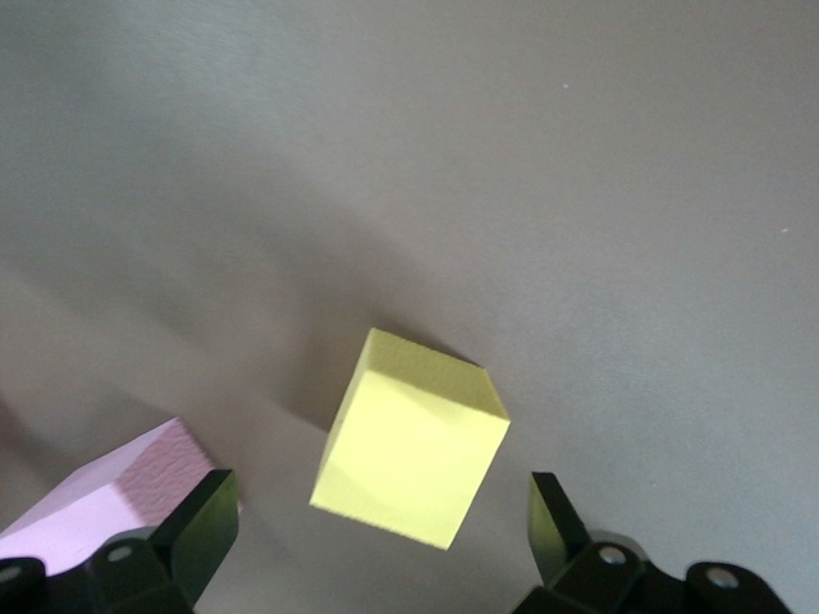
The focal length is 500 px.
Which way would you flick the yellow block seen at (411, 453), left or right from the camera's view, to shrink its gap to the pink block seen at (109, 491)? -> Left
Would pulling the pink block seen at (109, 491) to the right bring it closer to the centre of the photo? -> Yes
